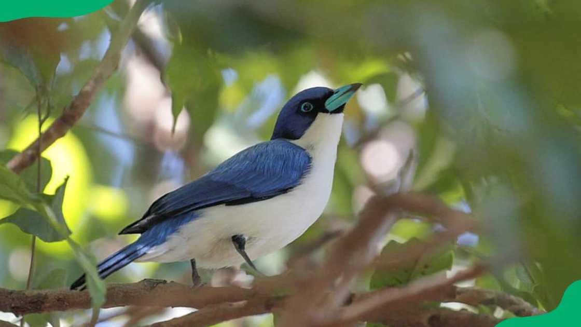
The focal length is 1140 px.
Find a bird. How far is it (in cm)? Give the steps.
Position in the image: (247, 195)
Edges: (71, 288), (359, 85)
Size in the image = √((359 − 71)² + (288 − 85)²) = 352 px
True size ≈ 15.6 cm
Depth = focal length × true size / size in the image = 1140 × 15.6 / 352 = 50.5 cm
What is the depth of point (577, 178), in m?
0.410
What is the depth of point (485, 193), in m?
0.429
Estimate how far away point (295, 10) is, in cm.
48.5
